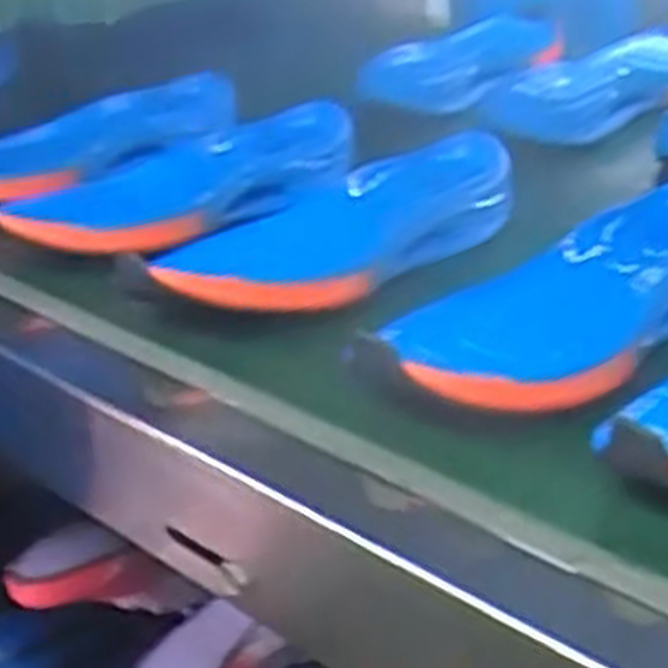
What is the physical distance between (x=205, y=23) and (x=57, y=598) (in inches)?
20.77

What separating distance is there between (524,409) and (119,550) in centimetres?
53.9

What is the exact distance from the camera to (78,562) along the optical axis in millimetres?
963

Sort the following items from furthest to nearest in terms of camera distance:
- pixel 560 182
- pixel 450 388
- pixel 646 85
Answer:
pixel 646 85 → pixel 560 182 → pixel 450 388

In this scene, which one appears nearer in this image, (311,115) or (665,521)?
(665,521)

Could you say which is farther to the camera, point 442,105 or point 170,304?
point 442,105

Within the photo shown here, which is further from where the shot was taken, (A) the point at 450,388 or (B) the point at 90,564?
(B) the point at 90,564

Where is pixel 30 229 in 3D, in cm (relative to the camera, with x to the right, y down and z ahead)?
(-17.2, -5.9, 70.1)

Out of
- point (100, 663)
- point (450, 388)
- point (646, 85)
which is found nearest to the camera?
point (450, 388)

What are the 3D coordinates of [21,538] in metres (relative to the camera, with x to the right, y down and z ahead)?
(-0.264, 0.173, 1.024)

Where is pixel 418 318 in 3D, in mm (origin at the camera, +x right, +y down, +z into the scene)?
(39, -7, 560)

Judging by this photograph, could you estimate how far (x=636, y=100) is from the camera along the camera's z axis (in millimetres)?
876

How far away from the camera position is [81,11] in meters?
1.03

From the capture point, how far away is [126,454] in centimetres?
74.3

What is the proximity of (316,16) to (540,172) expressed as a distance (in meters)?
0.47

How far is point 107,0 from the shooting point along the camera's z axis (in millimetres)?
1031

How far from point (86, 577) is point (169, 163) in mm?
349

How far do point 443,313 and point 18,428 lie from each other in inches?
13.01

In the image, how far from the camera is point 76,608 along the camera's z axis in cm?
103.5

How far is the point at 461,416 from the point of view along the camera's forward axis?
51.2 centimetres

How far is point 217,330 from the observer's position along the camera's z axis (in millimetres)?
654

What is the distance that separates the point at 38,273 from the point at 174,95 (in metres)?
0.22

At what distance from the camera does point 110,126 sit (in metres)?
0.84
